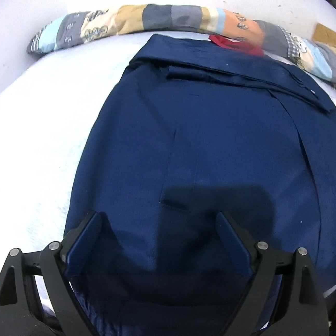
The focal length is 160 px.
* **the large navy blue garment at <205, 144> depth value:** 150 mm
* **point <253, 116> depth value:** 175 mm
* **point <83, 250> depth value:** 73 mm
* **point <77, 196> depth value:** 114 mm
